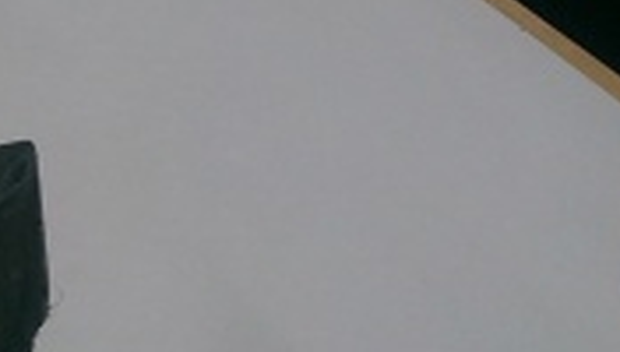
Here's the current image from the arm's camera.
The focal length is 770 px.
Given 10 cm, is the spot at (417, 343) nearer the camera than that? No.
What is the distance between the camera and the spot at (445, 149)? 33.7 cm.
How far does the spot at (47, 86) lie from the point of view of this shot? 26.5 cm.
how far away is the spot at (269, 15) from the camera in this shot 36.8 cm.
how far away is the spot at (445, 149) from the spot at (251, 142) 9.5 cm.
